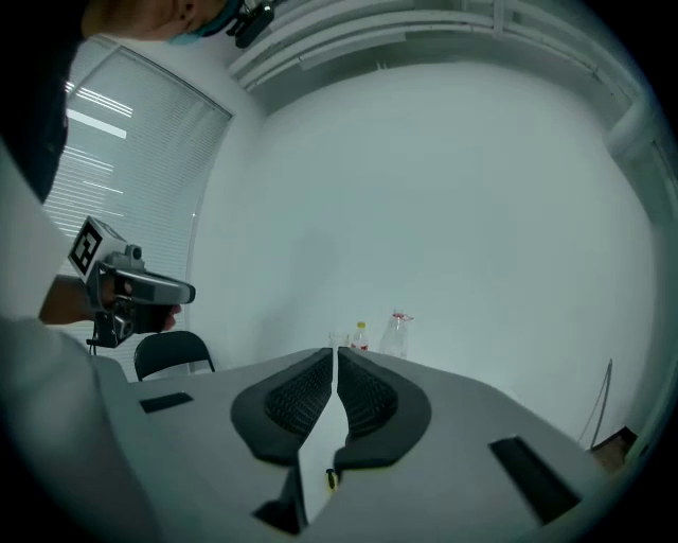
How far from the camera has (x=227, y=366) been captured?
0.904m

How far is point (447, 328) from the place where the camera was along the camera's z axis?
0.506 metres

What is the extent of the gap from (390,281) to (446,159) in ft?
2.076

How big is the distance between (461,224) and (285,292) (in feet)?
2.717

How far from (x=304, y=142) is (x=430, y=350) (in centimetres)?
129.1

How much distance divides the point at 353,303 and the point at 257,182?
0.991m

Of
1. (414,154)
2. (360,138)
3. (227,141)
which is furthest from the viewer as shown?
(227,141)

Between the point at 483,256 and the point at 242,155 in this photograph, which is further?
the point at 242,155

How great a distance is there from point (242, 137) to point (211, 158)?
1.140 feet

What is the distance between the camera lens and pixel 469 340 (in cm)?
46.9

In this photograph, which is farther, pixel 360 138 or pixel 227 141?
pixel 227 141

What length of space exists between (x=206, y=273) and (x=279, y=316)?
626 mm

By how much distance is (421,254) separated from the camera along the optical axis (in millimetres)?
575

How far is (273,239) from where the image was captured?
0.815 metres

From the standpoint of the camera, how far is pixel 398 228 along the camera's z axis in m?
0.615

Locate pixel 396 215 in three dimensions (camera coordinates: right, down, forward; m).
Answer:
(0.234, -0.222, 0.623)

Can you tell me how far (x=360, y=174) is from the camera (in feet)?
2.292

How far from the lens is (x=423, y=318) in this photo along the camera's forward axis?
0.541 metres

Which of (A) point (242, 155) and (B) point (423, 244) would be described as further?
(A) point (242, 155)

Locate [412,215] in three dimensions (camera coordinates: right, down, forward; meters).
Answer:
(0.296, -0.219, 0.602)

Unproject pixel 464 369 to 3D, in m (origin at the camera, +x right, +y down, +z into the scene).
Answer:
(0.470, 0.378, 0.456)

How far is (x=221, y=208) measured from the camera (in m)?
0.939

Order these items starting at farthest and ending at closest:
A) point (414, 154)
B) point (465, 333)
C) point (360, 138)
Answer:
1. point (360, 138)
2. point (414, 154)
3. point (465, 333)
